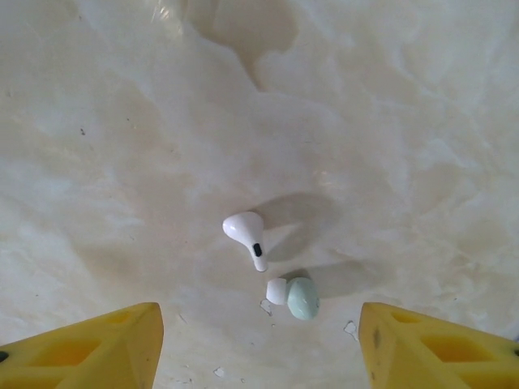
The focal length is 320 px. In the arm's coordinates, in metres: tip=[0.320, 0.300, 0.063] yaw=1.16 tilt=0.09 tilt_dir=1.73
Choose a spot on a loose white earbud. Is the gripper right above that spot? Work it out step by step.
Loose white earbud: pixel (246, 232)
Where the gripper would land: (252, 238)
Error right in the picture ~ -0.002 m
Error up in the picture ~ 0.002 m
Picture right, in the arm's axes = (cos(yaw), sin(yaw)) = (cos(1.16), sin(1.16)) = (0.399, 0.917)
Picture up, in the arm's axes = (-sin(yaw), cos(yaw)) = (-0.917, 0.399)
Move = error right * picture right + error up * picture up = -0.002 * (0.399, 0.917) + 0.002 * (-0.917, 0.399) = (-0.003, -0.001) m
Goal = tip + move = (0.320, 0.300) + (-0.003, -0.001) = (0.317, 0.299) m
Distance to move = sqrt((-0.003)**2 + (-0.001)**2) = 0.003 m
Lined up (within 0.02 m)? 0.003 < 0.02, so yes
